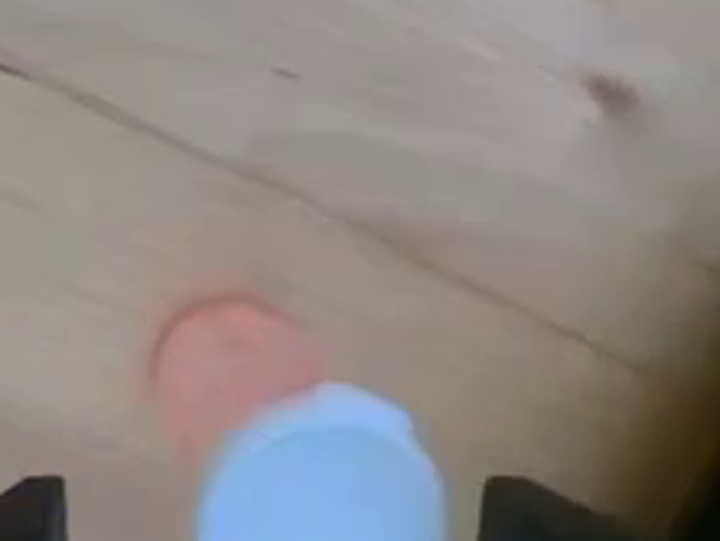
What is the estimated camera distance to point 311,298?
169mm

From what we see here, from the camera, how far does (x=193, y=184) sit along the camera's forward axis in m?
0.160

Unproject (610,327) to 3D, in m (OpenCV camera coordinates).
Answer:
(0.041, 0.010, 0.185)

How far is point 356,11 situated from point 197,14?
0.078 ft

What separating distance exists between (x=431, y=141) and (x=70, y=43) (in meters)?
0.057

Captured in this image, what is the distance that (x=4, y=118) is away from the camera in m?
0.150

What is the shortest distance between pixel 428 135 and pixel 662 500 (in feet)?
0.259

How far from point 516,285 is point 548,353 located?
1.4 centimetres

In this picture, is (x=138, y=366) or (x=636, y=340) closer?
(x=138, y=366)

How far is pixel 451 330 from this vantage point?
177 millimetres

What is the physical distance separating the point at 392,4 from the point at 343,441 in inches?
3.09

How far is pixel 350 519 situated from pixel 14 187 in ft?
0.247

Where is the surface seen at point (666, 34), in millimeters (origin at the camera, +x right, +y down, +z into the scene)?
(47, -36, 176)

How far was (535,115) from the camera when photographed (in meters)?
0.173

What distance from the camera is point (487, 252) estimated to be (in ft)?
0.577

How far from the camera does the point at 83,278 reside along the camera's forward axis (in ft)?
0.518

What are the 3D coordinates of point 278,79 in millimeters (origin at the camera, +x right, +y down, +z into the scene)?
(-13, -28, 160)

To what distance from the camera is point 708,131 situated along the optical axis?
0.597 ft

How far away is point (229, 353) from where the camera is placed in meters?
0.157
